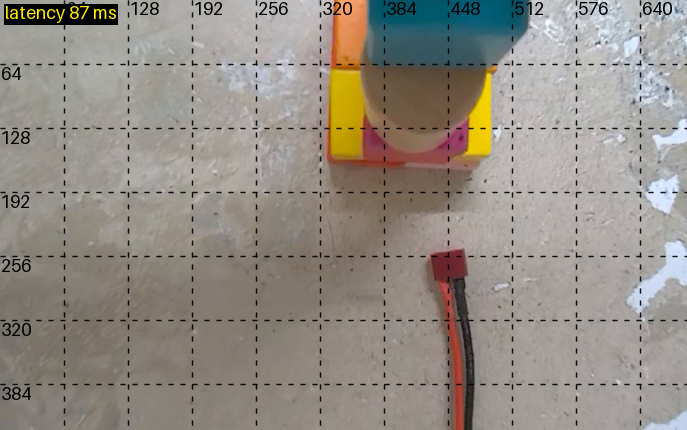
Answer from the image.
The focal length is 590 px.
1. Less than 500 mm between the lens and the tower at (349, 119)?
Yep.
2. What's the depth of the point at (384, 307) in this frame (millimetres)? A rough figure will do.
242 mm.
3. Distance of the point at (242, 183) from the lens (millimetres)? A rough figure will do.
244 mm.
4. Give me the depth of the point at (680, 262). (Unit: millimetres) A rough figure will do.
237 mm.
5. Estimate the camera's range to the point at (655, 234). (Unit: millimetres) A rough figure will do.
237 mm.
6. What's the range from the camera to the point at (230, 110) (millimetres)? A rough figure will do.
245 mm.
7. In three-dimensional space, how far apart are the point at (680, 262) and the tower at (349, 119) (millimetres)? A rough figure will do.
151 mm.
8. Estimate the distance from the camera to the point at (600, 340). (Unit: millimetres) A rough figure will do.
238 mm.
